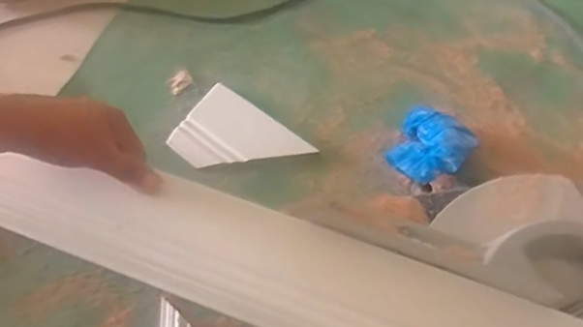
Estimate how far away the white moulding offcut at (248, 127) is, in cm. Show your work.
Endpoints: (215, 84), (315, 153)
Real size: about 13.8 cm
Size in the image = sqrt((315 - 215)^2 + (153 - 84)^2) = 121 px
Focal length: about 560 px
Distance from the camera = focal length * real size / size in the image = 560 * 13.8 / 121 = 63.9 cm
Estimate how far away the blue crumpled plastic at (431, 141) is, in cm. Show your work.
Endpoints: (404, 118), (466, 159)
Real size: about 8.0 cm
Size in the image = sqrt((466 - 404)^2 + (159 - 118)^2) = 74 px
Distance from the camera = focal length * real size / size in the image = 560 * 8.0 / 74 = 60.5 cm
